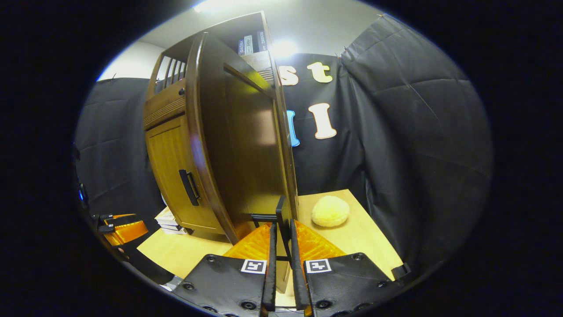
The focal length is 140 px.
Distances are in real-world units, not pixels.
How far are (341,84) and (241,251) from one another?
1306 millimetres

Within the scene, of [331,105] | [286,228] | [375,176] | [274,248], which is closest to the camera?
[274,248]

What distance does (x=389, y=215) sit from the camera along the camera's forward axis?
0.672 meters

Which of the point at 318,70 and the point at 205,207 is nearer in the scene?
the point at 205,207

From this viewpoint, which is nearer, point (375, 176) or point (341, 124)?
point (375, 176)

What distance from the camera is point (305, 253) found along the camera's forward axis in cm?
7.6

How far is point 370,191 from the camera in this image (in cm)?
85.2

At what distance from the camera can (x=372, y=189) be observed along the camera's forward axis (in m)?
0.842

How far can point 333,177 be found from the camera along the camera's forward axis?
1.102m

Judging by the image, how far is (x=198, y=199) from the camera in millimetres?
421

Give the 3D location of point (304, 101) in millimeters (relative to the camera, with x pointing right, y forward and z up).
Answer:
(170, 1001, 529)

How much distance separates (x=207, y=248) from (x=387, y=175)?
108.6 cm

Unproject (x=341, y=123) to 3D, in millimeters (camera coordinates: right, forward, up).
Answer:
(470, 1007, 339)

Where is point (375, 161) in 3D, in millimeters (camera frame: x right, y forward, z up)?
(610, 777, 1)

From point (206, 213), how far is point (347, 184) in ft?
3.439

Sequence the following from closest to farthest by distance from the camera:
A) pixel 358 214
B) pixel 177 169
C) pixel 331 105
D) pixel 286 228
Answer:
pixel 286 228 → pixel 177 169 → pixel 358 214 → pixel 331 105

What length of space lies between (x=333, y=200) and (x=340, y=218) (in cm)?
9.4

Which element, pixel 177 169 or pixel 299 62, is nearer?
pixel 177 169

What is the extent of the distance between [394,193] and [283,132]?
814mm

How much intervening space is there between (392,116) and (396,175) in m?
0.392

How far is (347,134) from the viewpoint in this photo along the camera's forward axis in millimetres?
1021

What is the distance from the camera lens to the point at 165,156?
38.6 cm

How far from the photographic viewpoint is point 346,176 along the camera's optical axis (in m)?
1.080
